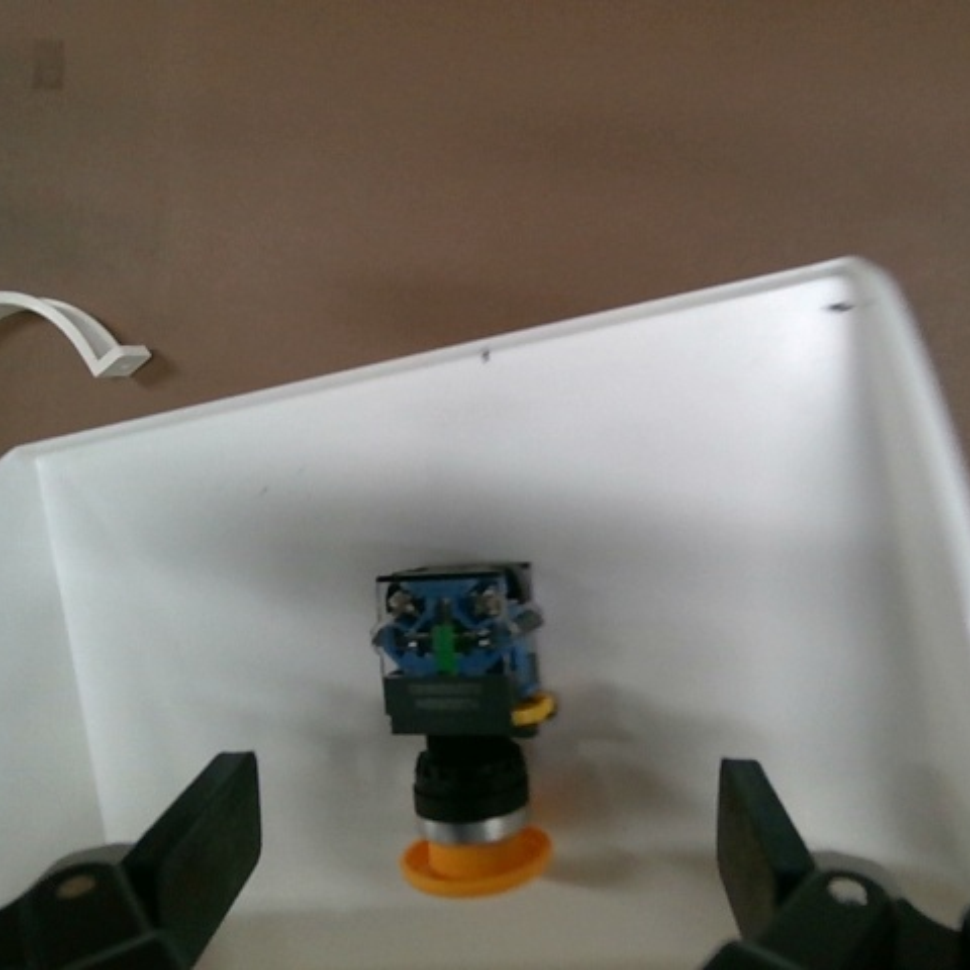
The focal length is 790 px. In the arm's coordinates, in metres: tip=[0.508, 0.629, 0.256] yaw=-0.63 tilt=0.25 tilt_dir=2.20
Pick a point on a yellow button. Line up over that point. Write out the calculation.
Yellow button: at (461, 708)
Where the gripper would land: (533, 721)
Offset right in the image ≈ -0.017 m
Offset up in the image ≈ 0.004 m
Image right, in the arm's axes = (cos(yaw), sin(yaw)) = (cos(-0.63), sin(-0.63)) = (0.808, -0.589)
Image up, in the arm's axes = (-sin(yaw), cos(yaw)) = (0.589, 0.808)
Move = offset right × image right + offset up × image up = -0.017 × (0.808, -0.589) + 0.004 × (0.589, 0.808) = (-0.011, 0.013) m
Target = tip + move = (0.508, 0.629) + (-0.011, 0.013) = (0.497, 0.642) m
Length of the move = √((-0.011)² + 0.013²) = 0.017 m
Lined up before moving (within 0.02 m)? 0.017 < 0.02, so yes
